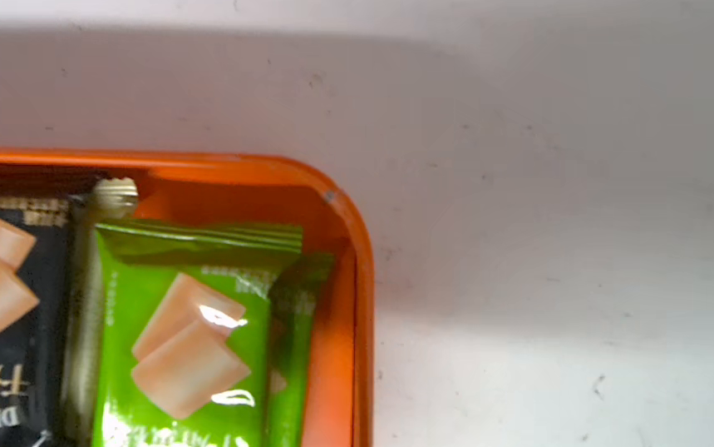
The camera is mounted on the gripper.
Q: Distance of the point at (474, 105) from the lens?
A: Looks like 0.170 metres.
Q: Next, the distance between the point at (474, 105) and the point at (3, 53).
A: That's roughly 0.142 metres.
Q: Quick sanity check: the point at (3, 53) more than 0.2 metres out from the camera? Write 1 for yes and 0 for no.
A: 0
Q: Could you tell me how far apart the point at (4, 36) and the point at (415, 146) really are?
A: Estimated: 0.128 metres.
